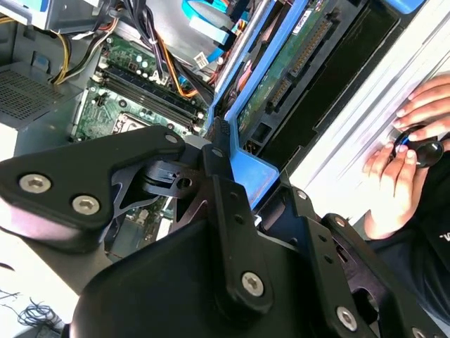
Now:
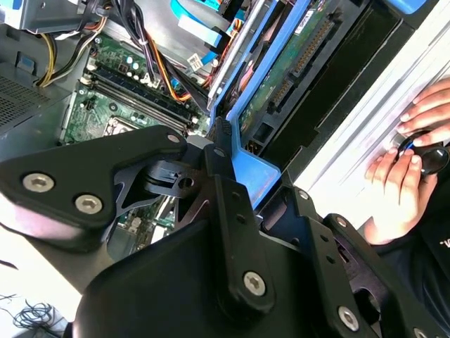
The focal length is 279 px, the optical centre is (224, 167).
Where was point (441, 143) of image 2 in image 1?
[436, 137]
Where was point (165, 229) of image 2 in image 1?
[171, 222]
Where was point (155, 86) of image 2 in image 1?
[163, 83]
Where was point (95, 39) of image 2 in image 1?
[107, 39]
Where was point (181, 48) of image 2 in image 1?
[187, 47]
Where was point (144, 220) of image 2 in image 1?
[151, 212]
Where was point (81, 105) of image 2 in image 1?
[93, 101]
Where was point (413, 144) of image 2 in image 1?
[408, 138]
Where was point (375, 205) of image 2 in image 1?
[372, 198]
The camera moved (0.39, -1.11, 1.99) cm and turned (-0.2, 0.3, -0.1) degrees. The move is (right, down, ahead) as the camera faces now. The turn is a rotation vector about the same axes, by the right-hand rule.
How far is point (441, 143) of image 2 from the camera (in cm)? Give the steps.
Match in image 1: (436, 137)
Lens distortion: small
Without the rotation = (436, 137) rotated by (0.2, -0.3, 0.1) degrees = (434, 137)
Disparity in x = 434 - 441 = -7 px, too small to triangulate
Estimated depth ≈ 37.8 cm
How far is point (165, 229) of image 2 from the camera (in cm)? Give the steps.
Match in image 1: (171, 222)
Lens distortion: small
Without the rotation = (171, 222) rotated by (0.2, -0.3, 0.1) degrees = (169, 221)
Disparity in y = 221 - 229 = -8 px, too small to triangulate
Estimated depth ≈ 48.3 cm
